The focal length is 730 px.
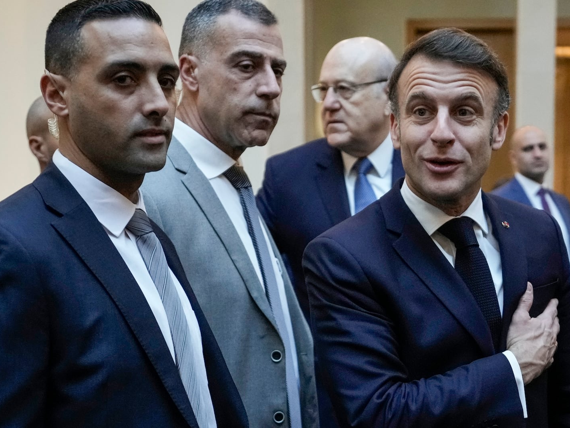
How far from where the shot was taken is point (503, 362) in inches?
68.4

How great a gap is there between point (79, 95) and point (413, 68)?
87 centimetres

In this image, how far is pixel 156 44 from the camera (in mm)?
1649

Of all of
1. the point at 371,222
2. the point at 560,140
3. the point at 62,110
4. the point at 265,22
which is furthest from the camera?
the point at 560,140

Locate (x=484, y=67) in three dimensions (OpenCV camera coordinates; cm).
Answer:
(52, -38, 189)

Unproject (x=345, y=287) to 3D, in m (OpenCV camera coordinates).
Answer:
(0.15, 0.18, 1.80)

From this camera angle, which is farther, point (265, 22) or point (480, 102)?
point (265, 22)

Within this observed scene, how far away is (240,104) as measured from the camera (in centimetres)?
241

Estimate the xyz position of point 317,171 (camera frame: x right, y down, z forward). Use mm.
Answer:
(144, -185, 3170)

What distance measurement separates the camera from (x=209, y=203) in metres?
2.26

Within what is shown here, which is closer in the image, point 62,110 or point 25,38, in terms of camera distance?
point 62,110

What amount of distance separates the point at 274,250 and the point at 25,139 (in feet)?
14.0

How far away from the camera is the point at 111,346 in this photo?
1405 mm

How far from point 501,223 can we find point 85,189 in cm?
113

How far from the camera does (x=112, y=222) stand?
62.0 inches

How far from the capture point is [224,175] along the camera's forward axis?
2441 millimetres

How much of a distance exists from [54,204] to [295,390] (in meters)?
1.12

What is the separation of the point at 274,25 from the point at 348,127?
2.56 feet

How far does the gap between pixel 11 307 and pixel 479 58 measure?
1274 mm

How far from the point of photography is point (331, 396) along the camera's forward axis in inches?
71.9

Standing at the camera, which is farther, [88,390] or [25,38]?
[25,38]

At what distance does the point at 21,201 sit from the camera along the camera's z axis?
4.77ft

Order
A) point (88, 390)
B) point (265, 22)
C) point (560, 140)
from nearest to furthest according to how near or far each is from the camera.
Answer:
1. point (88, 390)
2. point (265, 22)
3. point (560, 140)
